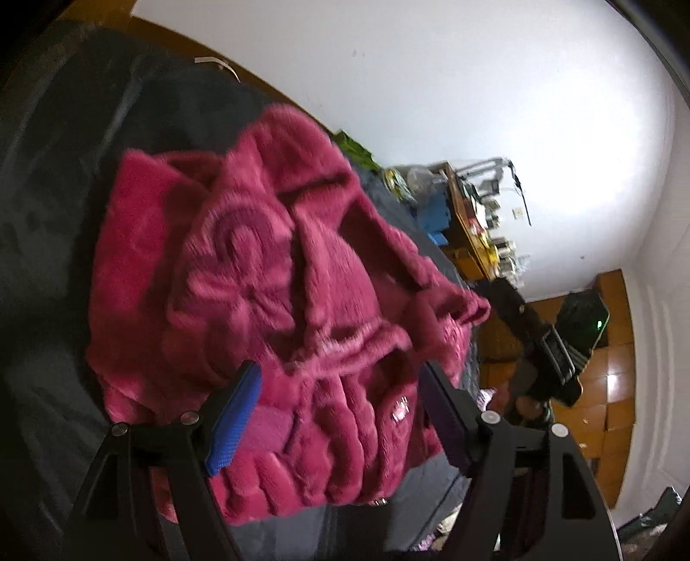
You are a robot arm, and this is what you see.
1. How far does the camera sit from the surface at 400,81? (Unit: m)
Approx. 1.01 meters.
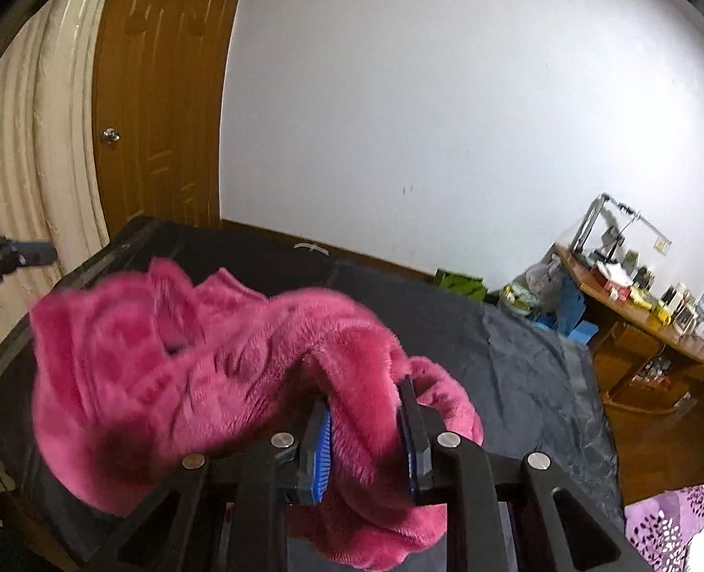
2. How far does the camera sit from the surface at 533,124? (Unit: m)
Approx. 1.11 meters.
